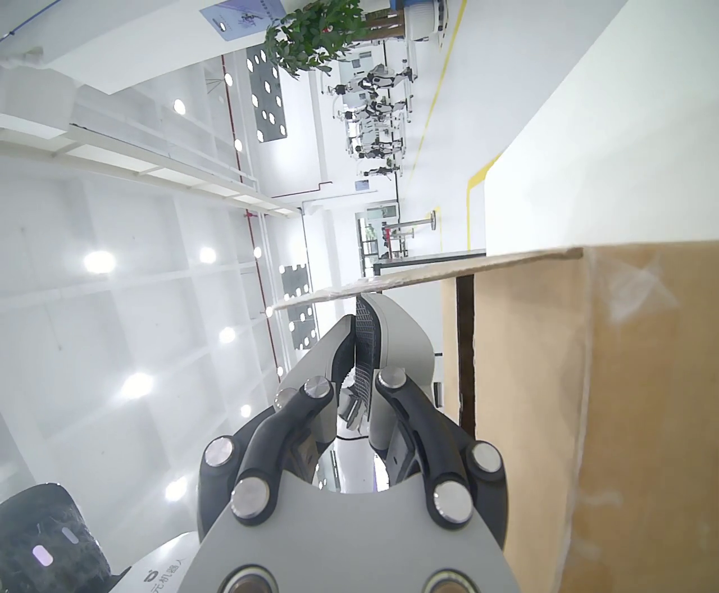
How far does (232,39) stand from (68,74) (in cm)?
190.1

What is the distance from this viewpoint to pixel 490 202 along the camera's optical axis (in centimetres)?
61.0

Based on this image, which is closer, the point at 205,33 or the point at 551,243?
the point at 551,243

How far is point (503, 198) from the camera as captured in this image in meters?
0.540

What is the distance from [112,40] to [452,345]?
4.241m

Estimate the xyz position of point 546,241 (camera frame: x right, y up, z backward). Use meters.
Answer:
(0.287, 0.085, -0.394)

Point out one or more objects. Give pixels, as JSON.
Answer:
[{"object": "box wall", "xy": [646, 393]}]

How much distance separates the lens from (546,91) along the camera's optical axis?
1217mm

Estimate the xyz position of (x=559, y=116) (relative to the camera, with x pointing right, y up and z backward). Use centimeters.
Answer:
(26.9, 23.9, -33.1)

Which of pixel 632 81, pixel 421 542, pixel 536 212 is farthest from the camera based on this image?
pixel 536 212

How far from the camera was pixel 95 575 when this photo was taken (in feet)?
1.393

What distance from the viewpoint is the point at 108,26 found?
2269 mm

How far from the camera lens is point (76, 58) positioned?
8.162 feet

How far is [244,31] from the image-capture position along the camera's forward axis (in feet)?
8.795

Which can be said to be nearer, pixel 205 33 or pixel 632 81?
pixel 632 81

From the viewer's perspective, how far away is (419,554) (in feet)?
0.221

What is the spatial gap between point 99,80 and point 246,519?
4.935 metres

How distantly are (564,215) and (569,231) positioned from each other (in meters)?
0.023
